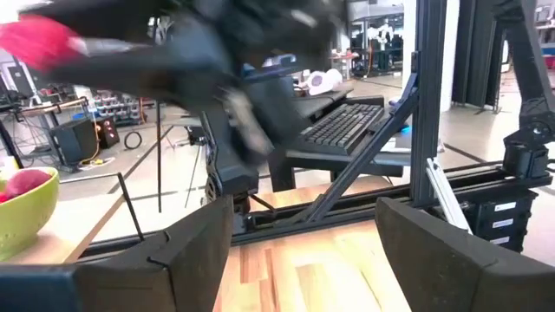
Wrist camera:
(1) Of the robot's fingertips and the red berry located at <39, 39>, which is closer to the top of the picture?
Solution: The red berry located at <39, 39> is nearer the top of the picture than the robot's fingertips.
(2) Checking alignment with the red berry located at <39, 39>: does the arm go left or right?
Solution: I'm going with left.
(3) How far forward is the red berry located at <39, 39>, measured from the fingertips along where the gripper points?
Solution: 3.0 centimeters.
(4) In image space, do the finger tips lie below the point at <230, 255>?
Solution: No.
